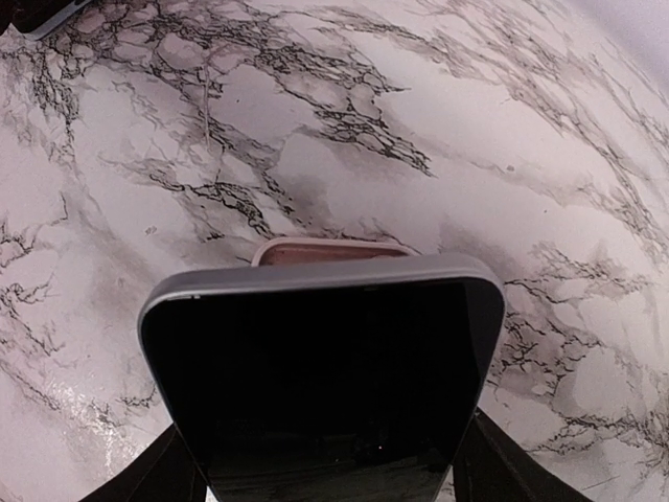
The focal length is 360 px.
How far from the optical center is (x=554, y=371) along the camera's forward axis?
0.165 m

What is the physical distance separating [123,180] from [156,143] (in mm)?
25

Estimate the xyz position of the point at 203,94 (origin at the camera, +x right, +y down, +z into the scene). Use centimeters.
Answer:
(-6.8, -8.5, 18.0)

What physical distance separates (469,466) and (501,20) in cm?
31.4

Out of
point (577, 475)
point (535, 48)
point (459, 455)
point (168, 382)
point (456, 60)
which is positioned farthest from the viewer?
point (535, 48)

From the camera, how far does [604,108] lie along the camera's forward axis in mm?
230

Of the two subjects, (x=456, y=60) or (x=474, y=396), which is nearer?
(x=474, y=396)

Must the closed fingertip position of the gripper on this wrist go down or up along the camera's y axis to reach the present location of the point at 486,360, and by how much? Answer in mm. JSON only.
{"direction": "up", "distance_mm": 28}

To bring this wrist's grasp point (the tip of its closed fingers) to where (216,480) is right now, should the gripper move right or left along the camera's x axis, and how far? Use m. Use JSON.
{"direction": "left", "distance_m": 0.031}

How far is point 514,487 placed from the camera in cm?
5.6

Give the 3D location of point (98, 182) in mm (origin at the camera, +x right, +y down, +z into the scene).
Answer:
(-118, -34, 159)

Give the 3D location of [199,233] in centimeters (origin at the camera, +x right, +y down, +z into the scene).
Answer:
(-5.9, -0.7, 16.0)

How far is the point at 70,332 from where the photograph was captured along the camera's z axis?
0.457 feet

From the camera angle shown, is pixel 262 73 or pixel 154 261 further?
pixel 262 73

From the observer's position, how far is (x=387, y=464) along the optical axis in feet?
0.274

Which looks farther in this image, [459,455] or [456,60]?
[456,60]

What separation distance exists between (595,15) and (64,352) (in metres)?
0.565

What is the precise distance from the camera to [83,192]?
15.7 centimetres

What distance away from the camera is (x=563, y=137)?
0.209m

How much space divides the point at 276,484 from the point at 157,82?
0.205 m

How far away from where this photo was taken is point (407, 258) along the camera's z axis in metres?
0.065

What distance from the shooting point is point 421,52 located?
20.8cm

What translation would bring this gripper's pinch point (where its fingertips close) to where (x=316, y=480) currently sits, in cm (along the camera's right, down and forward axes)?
(-0.4, 1.1, -1.0)

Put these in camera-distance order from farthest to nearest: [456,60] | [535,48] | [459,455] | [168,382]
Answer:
[535,48] → [456,60] → [459,455] → [168,382]

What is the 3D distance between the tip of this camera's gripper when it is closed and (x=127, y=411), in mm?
102

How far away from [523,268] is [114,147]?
0.756 feet

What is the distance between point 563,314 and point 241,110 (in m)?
0.213
